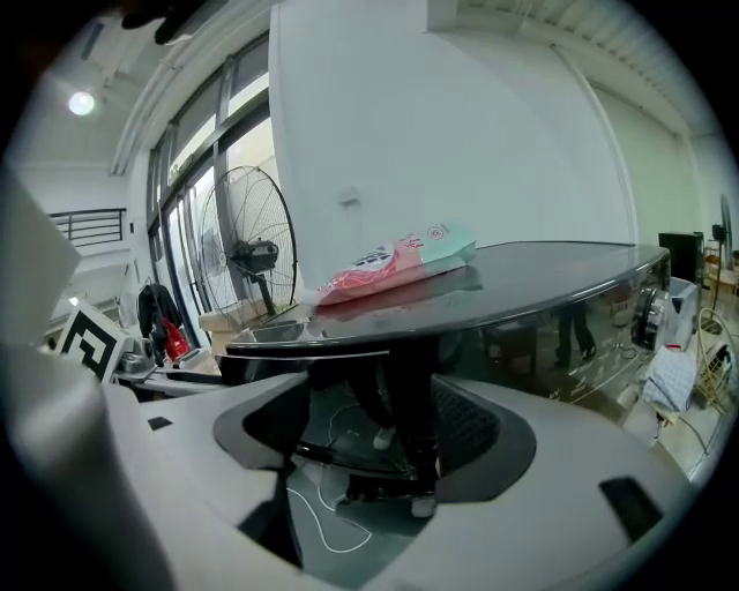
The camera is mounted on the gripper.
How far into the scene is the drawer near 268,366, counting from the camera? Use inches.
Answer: approx. 4.5 inches
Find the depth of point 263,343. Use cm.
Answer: approx. 12.0 centimeters
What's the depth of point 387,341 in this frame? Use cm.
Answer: approx. 9.6 centimeters
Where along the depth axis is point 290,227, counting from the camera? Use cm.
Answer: approx. 87.7 centimeters
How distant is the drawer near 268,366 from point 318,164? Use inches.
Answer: approx. 40.4 inches
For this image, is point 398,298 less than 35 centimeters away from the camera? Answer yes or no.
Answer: yes
